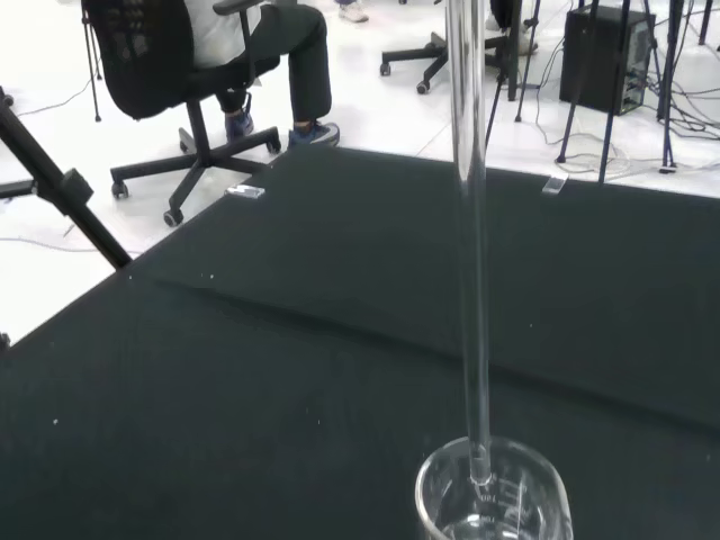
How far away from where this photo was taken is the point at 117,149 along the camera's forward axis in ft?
9.242

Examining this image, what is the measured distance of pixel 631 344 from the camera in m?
0.533

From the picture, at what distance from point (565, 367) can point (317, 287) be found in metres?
0.229

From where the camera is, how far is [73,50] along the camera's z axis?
402.6 centimetres

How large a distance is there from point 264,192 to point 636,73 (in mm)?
2380

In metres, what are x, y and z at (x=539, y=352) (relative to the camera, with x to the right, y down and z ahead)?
(0.136, 0.063, 0.532)

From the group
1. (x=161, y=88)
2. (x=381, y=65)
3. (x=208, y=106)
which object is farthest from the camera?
(x=381, y=65)

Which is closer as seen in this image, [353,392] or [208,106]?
[353,392]

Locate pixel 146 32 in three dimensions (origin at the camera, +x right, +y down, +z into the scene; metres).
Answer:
(-0.611, -0.677, 1.959)

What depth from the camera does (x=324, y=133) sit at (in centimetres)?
265.9

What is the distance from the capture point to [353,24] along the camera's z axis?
4.106 meters

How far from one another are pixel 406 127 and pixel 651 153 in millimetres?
919

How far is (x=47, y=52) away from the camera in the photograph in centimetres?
401.9

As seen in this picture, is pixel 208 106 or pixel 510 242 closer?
pixel 510 242

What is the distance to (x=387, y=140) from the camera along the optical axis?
268.0 centimetres

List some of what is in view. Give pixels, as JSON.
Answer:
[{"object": "beaker", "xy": [492, 501]}, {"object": "rod", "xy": [470, 258]}]

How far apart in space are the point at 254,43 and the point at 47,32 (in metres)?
2.919

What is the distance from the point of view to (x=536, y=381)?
506 mm
